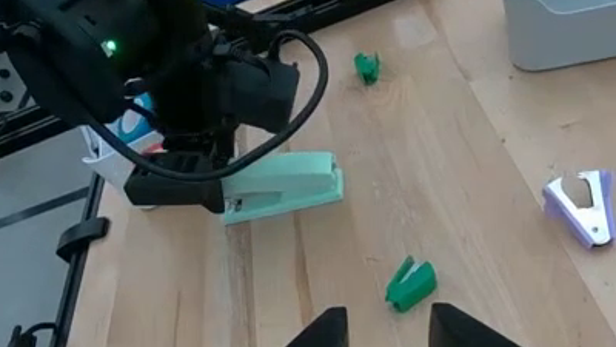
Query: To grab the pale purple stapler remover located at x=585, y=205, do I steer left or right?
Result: The pale purple stapler remover located at x=585, y=205 lies to the gripper's right.
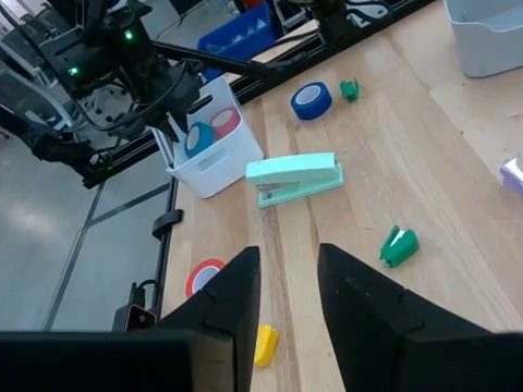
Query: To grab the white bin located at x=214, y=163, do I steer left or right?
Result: The white bin located at x=214, y=163 lies to the gripper's left.
